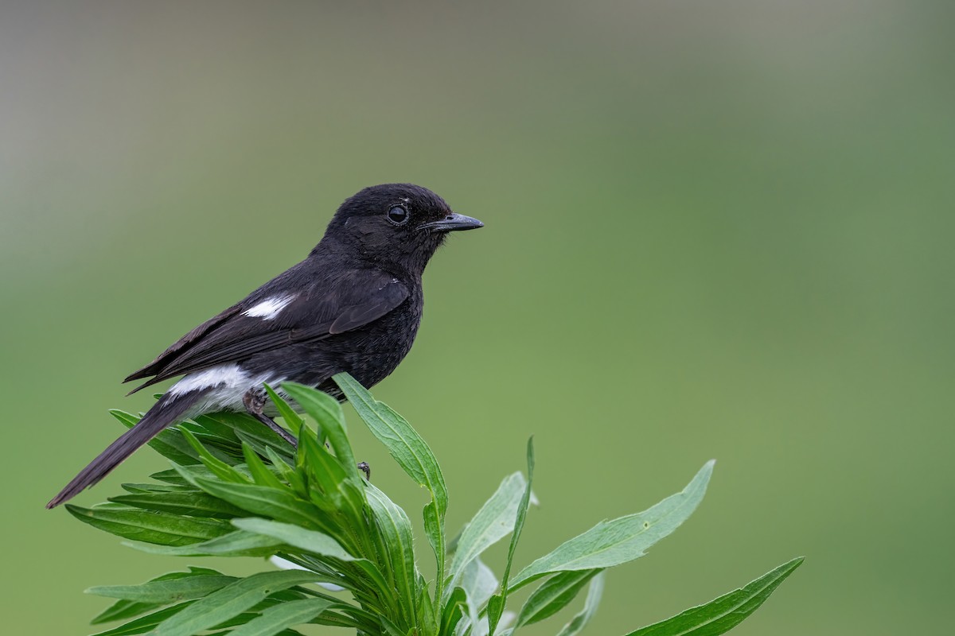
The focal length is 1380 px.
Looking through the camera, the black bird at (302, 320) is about 34.6 cm away.
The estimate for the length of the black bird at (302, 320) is 12.7 cm.
